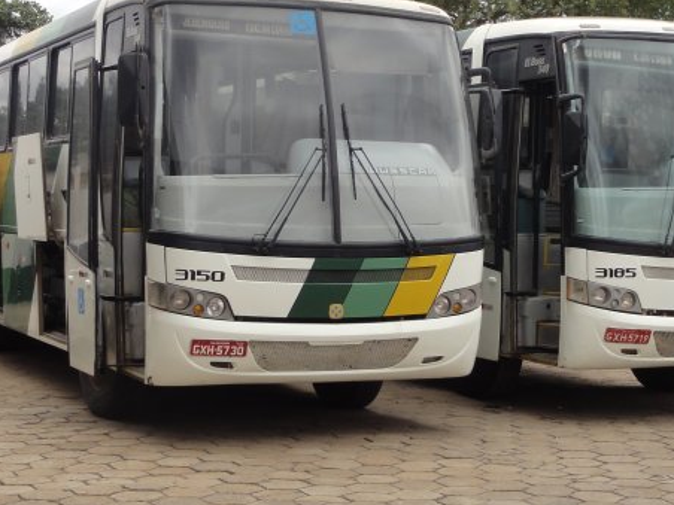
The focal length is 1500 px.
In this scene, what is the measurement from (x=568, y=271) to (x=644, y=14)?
70.1 feet

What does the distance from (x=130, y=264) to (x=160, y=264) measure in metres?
0.44

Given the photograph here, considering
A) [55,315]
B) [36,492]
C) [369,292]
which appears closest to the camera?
[36,492]

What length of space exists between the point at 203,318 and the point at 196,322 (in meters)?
0.06

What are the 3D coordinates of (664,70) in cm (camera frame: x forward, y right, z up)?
(1112, 245, 136)

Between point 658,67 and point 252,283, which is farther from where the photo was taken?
point 658,67

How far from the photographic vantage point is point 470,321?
1008cm

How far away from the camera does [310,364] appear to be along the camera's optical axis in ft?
31.1

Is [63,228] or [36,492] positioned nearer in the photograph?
[36,492]

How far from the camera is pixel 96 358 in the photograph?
33.2 ft

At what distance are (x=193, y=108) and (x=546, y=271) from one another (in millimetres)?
3327

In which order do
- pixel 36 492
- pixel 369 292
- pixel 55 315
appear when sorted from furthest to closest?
pixel 55 315 > pixel 369 292 > pixel 36 492

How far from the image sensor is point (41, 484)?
27.3ft

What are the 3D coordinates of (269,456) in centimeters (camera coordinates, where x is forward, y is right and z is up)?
(933, -42, -126)

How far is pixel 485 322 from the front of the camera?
38.4ft

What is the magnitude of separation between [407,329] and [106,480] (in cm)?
230

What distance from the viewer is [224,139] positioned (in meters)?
9.52

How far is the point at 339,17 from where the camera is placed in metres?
10.1

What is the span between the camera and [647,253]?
34.9 feet

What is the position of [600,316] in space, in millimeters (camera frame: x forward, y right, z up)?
(10652, 1875, -457)

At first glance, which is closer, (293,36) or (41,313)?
(293,36)

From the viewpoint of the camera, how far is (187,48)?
9620 mm

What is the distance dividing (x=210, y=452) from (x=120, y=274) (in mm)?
1307
